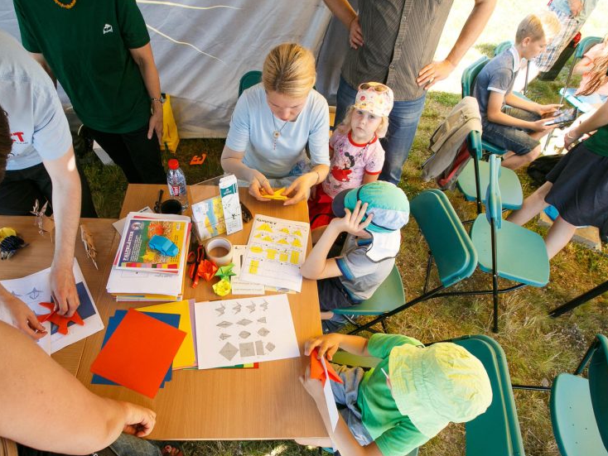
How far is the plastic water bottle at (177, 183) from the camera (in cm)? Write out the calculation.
Opposite edges: (177, 159), (183, 209)
True size parallel to the image plane: about 25.7 cm
Size in the image = sqrt((183 - 177)^2 + (209 - 159)^2) = 50 px
Focal length: about 360 px
Distance from the camera = focal length * true size / size in the image = 360 * 25.7 / 50 = 185.0 cm
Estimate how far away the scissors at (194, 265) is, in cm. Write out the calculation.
Opposite edges: (202, 244), (191, 285)
True size parallel to the image plane: about 19.6 cm
Size in the image = sqrt((202 - 191)^2 + (285 - 244)^2) = 42 px
Distance from the camera = focal length * true size / size in the image = 360 * 19.6 / 42 = 168.0 cm
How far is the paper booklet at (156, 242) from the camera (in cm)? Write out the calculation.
Opposite edges: (119, 242), (189, 242)
True size parallel to the image plane: about 30.8 cm
Size in the image = 189 - 119 = 70 px
Distance from the camera = focal length * true size / size in the image = 360 * 30.8 / 70 = 158.4 cm
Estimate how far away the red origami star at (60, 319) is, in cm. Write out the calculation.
Opposite edges: (39, 305), (83, 321)
True size parallel to the image plane: about 19.0 cm
Size in the image = sqrt((83 - 39)^2 + (321 - 305)^2) = 47 px
Distance from the camera = focal length * true size / size in the image = 360 * 19.0 / 47 = 145.5 cm
